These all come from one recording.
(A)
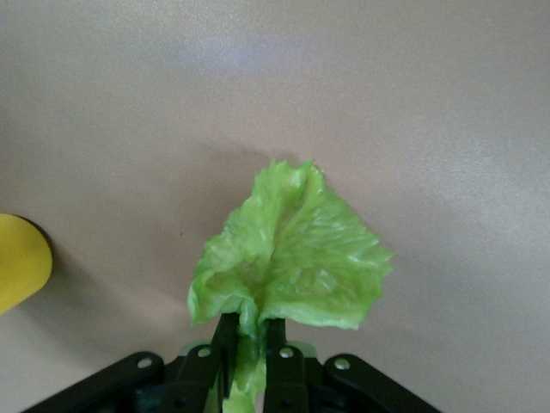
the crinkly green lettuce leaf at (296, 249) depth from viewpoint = 0.150 m
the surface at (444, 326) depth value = 0.185 m
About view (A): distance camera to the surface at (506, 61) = 0.151 m
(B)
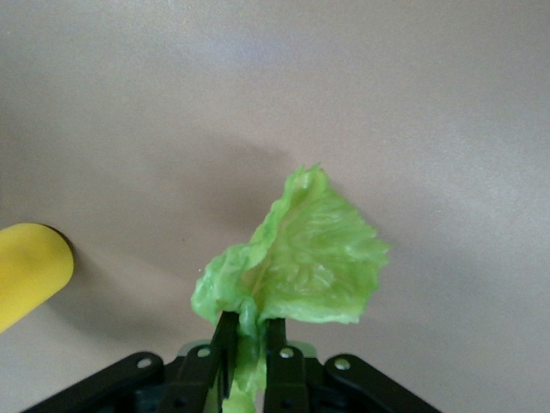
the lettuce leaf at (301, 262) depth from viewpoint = 0.144 m
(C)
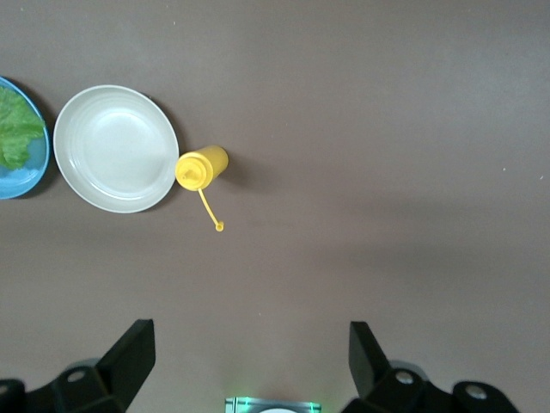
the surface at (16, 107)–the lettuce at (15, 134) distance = 0.042 m
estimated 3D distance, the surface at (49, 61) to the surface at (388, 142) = 0.546 m
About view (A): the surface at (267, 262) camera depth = 0.146 m
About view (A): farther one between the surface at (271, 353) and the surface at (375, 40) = the surface at (375, 40)
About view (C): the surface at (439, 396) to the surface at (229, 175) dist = 0.482 m
